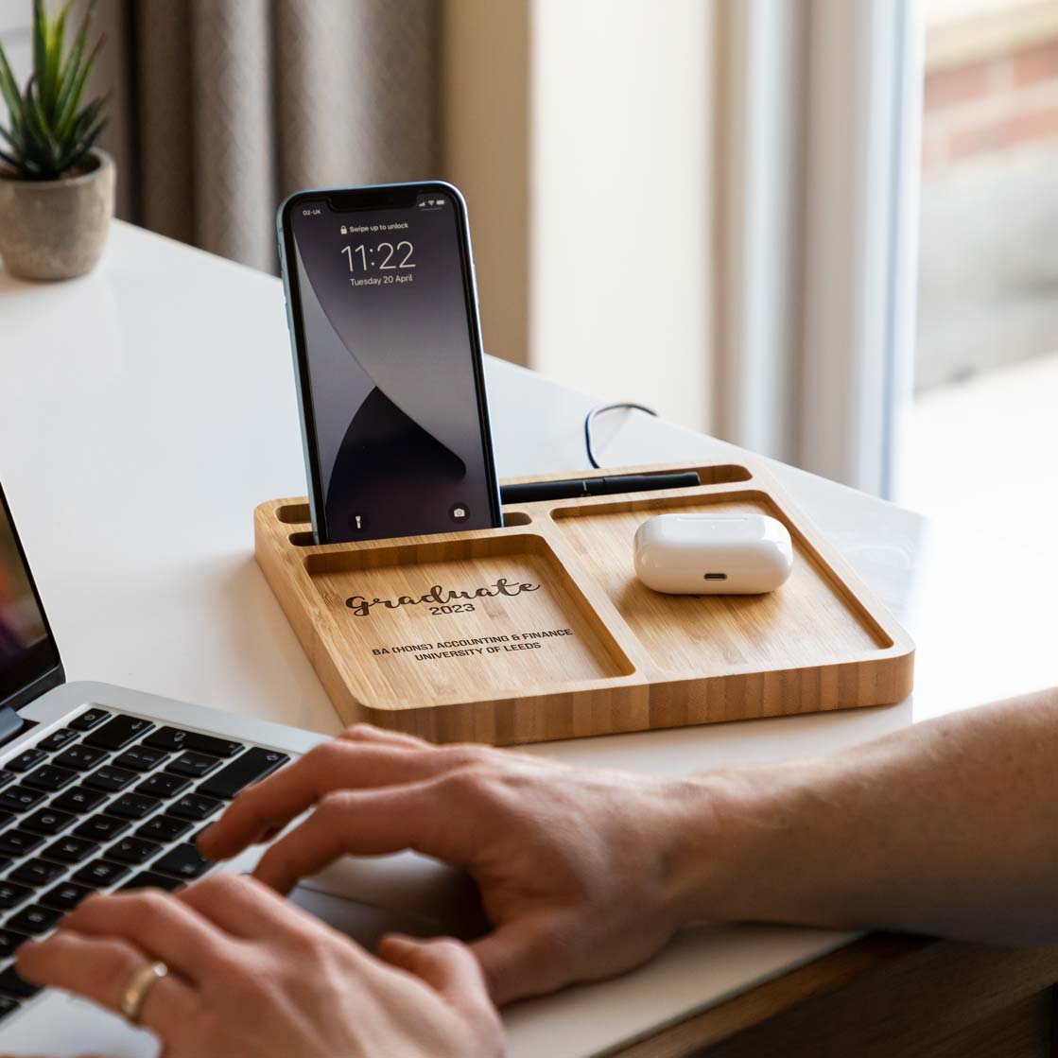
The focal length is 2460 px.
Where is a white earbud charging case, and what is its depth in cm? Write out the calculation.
Location: (713, 552)
Edges: (634, 552), (791, 554)
Apparent span = √((791 - 634)² + (554 - 552)²) = 157 px
True span ≈ 5.8 cm
Depth = focal length · true span / apparent span = 2460 · 5.8 / 157 = 90.9 cm
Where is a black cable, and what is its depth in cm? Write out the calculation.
Location: (600, 411)
Edges: (584, 443), (641, 405)
Apparent span = √((641 - 584)² + (443 - 405)²) = 69 px
True span ≈ 3.1 cm
Depth = focal length · true span / apparent span = 2460 · 3.1 / 69 = 110.5 cm
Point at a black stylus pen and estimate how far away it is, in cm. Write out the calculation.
Location: (595, 486)
Edges: (499, 494), (699, 479)
Apparent span = √((699 - 499)² + (494 - 479)²) = 201 px
True span ≈ 8.0 cm
Depth = focal length · true span / apparent span = 2460 · 8.0 / 201 = 97.9 cm
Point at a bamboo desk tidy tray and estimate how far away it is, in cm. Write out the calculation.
Location: (577, 623)
Edges: (286, 613), (905, 633)
Apparent span = √((905 - 286)² + (633 - 613)²) = 619 px
True span ≈ 22.3 cm
Depth = focal length · true span / apparent span = 2460 · 22.3 / 619 = 88.6 cm
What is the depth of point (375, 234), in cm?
94.7
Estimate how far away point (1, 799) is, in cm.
77.9
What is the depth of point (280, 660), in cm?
89.6
